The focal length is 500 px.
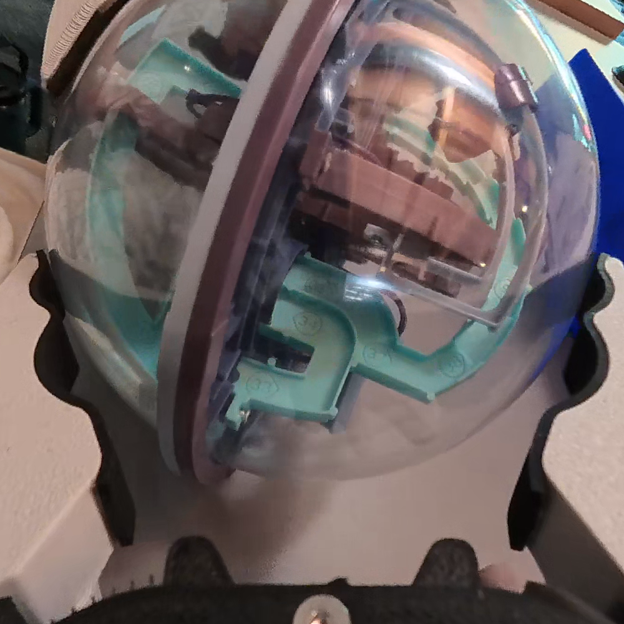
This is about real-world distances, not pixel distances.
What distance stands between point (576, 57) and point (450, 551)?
400 millimetres

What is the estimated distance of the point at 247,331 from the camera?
0.091 m

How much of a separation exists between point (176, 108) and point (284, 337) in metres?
0.049

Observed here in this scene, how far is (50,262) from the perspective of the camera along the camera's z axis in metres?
0.116

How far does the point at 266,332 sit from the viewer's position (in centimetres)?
9.3

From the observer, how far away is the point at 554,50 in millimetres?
111

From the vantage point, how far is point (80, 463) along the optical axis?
2.83 inches

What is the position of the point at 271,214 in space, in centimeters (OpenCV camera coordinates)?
(-0.7, -1.7, 8.3)

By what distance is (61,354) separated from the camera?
98 mm

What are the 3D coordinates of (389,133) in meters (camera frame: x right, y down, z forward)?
(0.014, -0.033, 0.089)

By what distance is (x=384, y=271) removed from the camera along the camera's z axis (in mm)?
93

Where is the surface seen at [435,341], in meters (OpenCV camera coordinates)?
(0.025, 0.005, 0.100)

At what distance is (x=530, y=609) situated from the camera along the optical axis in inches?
2.09

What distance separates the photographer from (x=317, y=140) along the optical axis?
8.4 cm
